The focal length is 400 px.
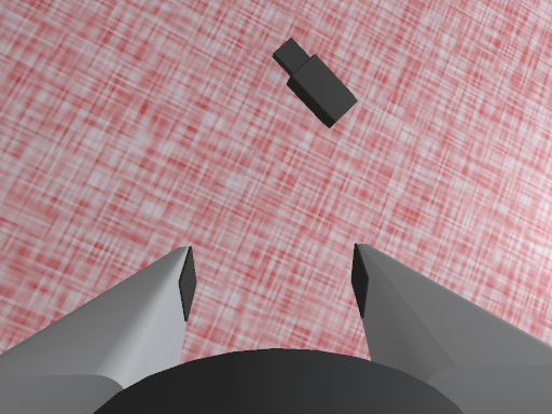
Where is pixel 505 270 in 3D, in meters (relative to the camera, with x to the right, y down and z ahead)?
(0.154, 0.042, 0.267)

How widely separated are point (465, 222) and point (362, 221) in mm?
72

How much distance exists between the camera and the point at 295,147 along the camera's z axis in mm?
248

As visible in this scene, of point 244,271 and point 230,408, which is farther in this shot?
point 244,271

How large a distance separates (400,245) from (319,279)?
58 mm

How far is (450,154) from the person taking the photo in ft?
0.880

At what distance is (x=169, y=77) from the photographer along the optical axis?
0.238m

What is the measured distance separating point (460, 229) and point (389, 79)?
0.362 ft

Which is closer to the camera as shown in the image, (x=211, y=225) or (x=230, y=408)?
(x=230, y=408)

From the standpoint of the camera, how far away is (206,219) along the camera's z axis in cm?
23.3

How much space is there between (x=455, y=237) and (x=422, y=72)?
0.113 metres

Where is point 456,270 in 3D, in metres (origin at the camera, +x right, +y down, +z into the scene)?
(0.118, 0.041, 0.260)

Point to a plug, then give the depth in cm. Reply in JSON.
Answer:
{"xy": [314, 83], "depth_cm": 24.0}

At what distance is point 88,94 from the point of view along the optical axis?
0.748 feet

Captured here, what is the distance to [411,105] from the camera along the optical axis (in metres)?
0.267

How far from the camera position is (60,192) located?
0.220 metres

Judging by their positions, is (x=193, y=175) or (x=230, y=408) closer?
(x=230, y=408)

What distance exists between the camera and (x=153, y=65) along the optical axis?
0.777 feet
